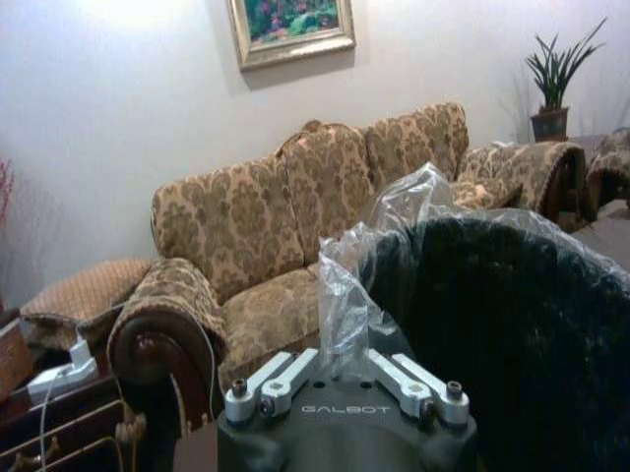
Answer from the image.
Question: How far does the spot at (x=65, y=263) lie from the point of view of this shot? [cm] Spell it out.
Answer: one hundred eighty-one centimetres

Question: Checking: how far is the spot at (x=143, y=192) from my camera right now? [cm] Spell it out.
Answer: one hundred ninety-one centimetres

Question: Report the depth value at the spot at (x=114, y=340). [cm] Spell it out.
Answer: one hundred twelve centimetres

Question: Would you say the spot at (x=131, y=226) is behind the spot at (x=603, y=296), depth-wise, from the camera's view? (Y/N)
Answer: Y

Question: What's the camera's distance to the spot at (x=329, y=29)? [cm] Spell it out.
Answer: two hundred nineteen centimetres

